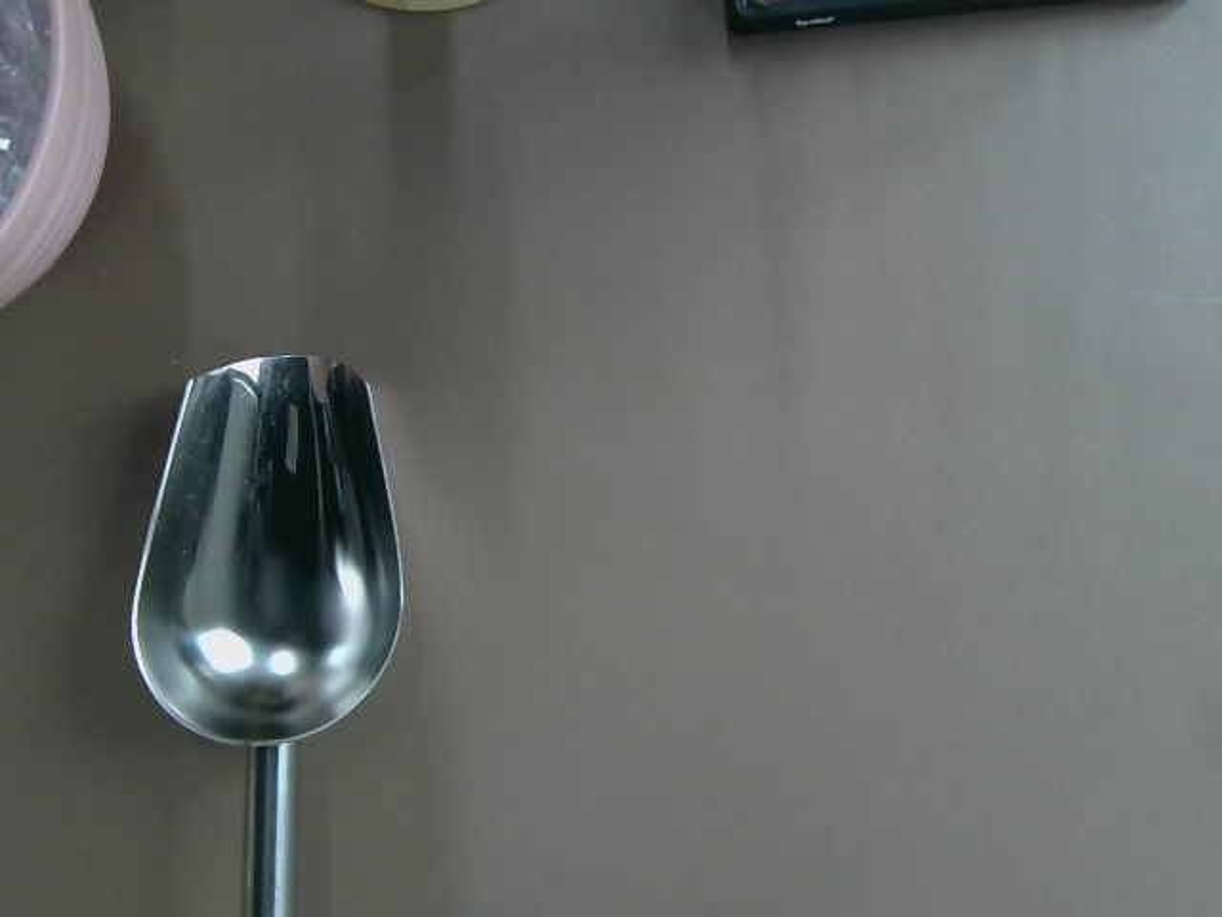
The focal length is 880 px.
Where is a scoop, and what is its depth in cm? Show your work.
Pixel: (270, 591)
Edges: (134, 606), (387, 657)
Span in pixels = sqrt((387 - 134)^2 + (657 - 606)^2) = 258 px
Physical span ≈ 9.3 cm
Distance = focal length * physical span / span in pixels = 880 * 9.3 / 258 = 31.7 cm
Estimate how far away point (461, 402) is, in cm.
36.4
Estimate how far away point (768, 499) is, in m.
0.371
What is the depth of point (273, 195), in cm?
35.9
